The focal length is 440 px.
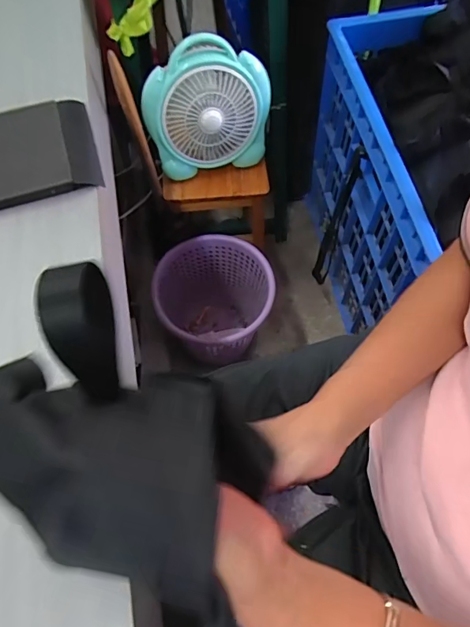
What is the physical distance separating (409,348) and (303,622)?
0.704 feet

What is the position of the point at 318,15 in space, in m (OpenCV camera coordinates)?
(0.166, -0.595, 0.913)

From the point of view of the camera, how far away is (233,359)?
1.19 metres

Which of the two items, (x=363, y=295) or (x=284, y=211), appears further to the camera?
(x=284, y=211)

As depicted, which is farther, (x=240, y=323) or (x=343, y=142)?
(x=240, y=323)

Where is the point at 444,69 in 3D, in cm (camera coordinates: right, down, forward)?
(38.5, -44.7, 83.5)

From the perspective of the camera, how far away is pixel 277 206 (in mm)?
1317

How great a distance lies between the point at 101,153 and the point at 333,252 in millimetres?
637

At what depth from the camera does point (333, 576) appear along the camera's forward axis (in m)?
0.27

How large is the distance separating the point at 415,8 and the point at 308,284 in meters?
0.67

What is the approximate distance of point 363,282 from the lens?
0.99 meters

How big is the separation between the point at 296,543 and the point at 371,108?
73.4cm

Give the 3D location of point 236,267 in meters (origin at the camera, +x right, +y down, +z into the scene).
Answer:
(0.005, -0.116, 1.125)

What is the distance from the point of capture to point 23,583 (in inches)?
13.55

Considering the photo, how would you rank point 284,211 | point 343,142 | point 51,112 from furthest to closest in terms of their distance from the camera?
point 284,211, point 343,142, point 51,112

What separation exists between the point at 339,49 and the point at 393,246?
43.3 centimetres

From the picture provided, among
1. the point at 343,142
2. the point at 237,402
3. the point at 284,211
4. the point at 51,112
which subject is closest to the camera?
the point at 237,402

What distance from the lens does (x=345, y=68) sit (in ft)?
2.90

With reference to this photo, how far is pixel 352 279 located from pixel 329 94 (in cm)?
41.4

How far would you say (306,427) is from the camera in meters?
0.32

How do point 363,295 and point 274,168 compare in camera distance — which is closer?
point 363,295

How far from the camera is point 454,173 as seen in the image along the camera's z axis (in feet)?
2.43

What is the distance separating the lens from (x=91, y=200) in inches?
20.81
